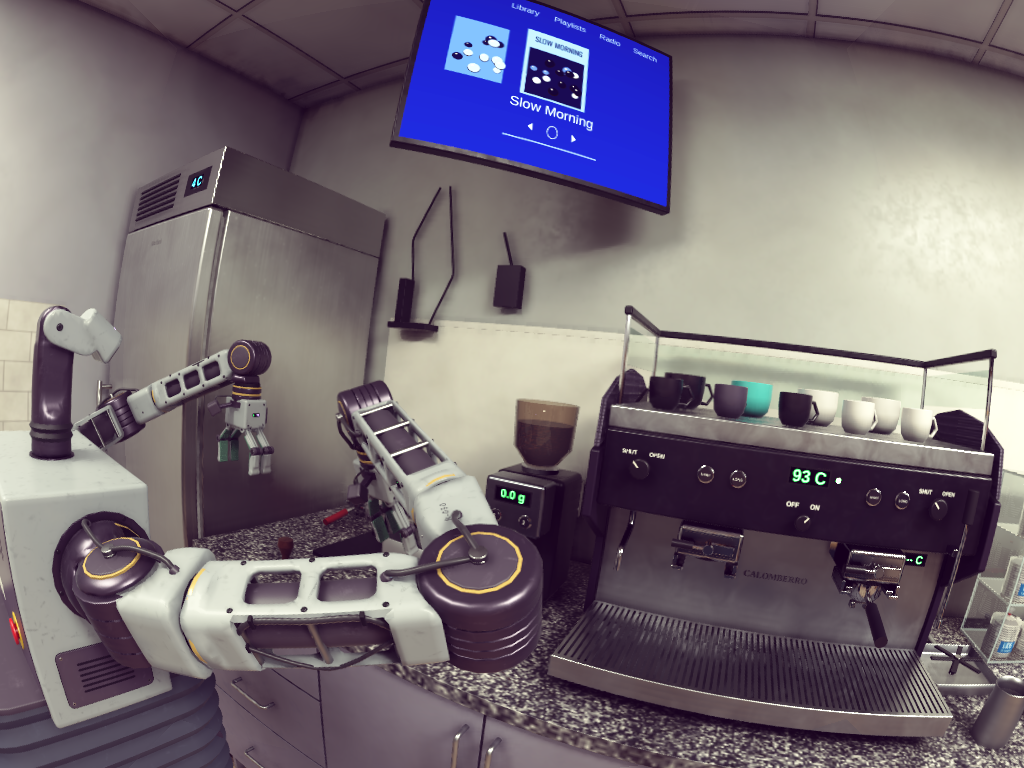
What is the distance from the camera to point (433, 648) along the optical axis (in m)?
0.36

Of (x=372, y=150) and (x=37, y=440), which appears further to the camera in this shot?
(x=372, y=150)

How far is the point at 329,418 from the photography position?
1.59 metres

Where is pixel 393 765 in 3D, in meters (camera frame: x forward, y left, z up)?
(0.801, 0.248, -0.799)

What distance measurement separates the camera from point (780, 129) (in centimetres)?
115.6

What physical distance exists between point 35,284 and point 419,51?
1445 millimetres

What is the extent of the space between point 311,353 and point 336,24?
1189mm

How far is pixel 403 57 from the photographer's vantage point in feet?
5.24

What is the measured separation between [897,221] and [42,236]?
8.613ft

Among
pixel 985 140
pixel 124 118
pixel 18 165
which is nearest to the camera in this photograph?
pixel 985 140

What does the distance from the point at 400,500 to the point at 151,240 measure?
1.36 m

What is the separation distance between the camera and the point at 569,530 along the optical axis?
3.763 ft

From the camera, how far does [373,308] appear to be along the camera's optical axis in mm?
1752

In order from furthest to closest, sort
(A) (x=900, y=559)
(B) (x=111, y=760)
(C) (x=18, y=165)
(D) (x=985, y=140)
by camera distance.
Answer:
(C) (x=18, y=165) > (D) (x=985, y=140) > (A) (x=900, y=559) > (B) (x=111, y=760)

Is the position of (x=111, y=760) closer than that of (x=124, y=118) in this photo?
Yes

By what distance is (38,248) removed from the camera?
1.06 metres

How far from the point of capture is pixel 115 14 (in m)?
1.03

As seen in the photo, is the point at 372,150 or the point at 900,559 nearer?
the point at 900,559

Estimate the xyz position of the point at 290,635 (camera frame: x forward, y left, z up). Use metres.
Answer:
(0.344, 0.183, -0.208)

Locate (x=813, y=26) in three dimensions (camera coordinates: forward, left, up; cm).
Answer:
(103.2, -91.9, 109.0)

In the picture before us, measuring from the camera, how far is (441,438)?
1605 mm

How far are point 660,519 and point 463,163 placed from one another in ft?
4.33

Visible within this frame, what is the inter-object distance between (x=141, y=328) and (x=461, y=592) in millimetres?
1463
